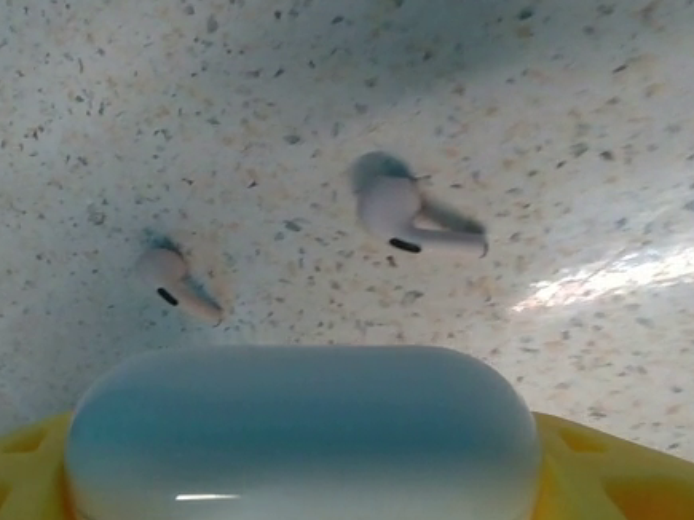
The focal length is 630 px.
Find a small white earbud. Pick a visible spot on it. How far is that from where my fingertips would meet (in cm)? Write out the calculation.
Where the fingertips would meet: at (305, 448), depth ≈ 9.3 cm
Small white earbud: at (160, 265), depth ≈ 19.4 cm
Ahead = object depth − fingertip depth = 19.4 − 9.3 = 10.1 cm
Right of the fingertips ≈ -4.3 cm
Down from the fingertips ≈ -2.0 cm
Straight-line distance = √(ahead² + right² + down²) = √(10.1² + (-4.3)² + (-2.0)²) = 11.2 cm
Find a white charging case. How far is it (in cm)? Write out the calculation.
Position in the image: (235, 469)
Opposite edges: (67, 469), (538, 469)
Size in pixels = 538 − 67 = 471 px
Real size ≈ 5.4 cm
Depth = focal length × real size ÷ size in pixels = 630 × 5.4 ÷ 471 = 7.2 cm
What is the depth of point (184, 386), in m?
0.073
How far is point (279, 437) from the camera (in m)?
0.069
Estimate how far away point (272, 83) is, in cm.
15.9
